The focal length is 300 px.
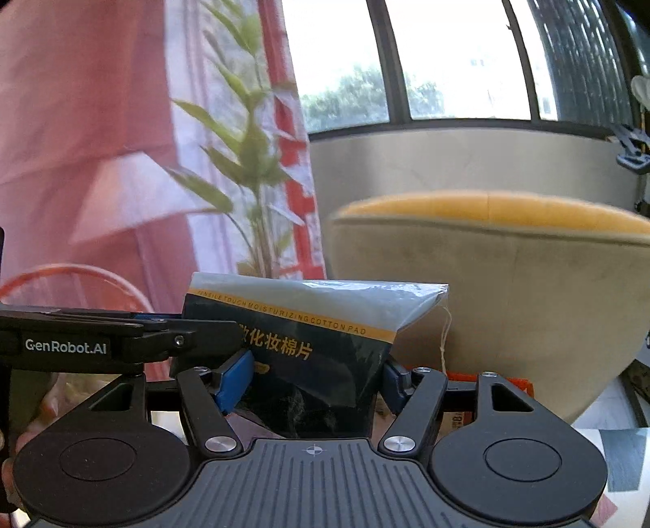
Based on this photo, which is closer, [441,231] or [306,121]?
[441,231]

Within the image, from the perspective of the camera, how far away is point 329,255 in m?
0.358

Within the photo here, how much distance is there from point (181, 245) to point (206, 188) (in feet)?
0.408

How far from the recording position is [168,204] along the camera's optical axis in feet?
1.602

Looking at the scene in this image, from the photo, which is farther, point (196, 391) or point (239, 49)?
point (239, 49)

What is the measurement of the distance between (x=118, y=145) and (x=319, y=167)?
1314 millimetres

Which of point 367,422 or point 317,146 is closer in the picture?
point 367,422

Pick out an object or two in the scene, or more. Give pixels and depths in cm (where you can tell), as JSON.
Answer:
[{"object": "pink curtain", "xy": [81, 121], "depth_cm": 32.5}, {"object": "thin string", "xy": [445, 332]}]

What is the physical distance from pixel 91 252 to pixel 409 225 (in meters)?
0.452

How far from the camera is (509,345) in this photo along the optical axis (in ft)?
0.874

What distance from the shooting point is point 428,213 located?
23.9 centimetres

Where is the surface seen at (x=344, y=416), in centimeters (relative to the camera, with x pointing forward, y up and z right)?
(12.1, -5.7, 1.5)

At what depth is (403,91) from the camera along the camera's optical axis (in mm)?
1318

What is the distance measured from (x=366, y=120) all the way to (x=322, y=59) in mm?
481

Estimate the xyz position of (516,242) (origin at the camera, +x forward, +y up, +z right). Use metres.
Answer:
(0.199, 0.033, 0.162)

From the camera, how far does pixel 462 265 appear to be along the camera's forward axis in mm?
242

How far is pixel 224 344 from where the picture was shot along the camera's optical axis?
133 millimetres

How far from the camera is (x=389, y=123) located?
4.664 feet
